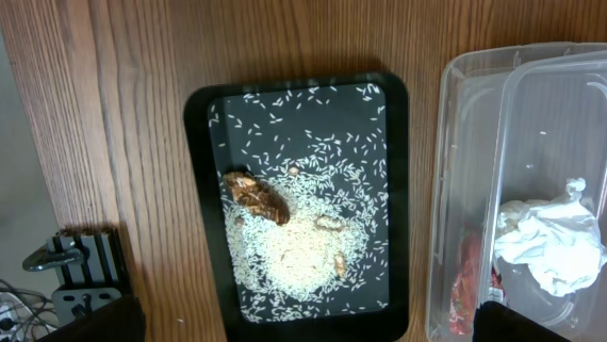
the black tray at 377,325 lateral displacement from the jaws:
Right: 3 in.
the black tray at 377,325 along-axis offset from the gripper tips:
9 in.
